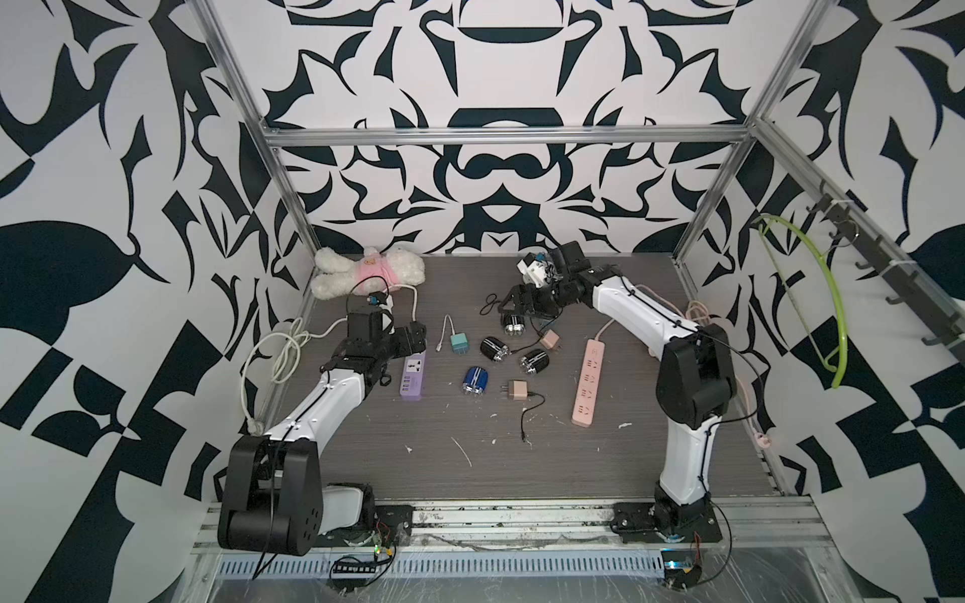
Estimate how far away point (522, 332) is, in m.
1.022
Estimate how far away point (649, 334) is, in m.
0.582
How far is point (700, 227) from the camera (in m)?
1.154
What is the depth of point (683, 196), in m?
1.108
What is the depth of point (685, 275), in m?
1.242
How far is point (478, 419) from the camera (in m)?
0.896
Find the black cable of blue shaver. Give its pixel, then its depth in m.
(531, 393), 0.921 m
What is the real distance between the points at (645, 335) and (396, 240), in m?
0.856
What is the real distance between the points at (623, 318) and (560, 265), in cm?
19.0
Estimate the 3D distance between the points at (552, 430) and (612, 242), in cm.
65.4
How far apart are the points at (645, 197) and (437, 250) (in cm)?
65.7
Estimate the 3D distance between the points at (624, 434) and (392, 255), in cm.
75.2
